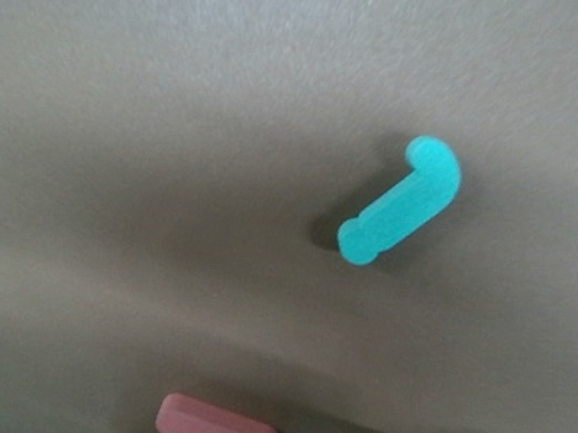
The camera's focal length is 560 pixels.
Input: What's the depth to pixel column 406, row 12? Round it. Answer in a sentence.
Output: It's 12 cm away.
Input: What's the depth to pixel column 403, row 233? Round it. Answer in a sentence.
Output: It's 12 cm away.
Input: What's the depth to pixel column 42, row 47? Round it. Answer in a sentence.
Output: It's 13 cm away.
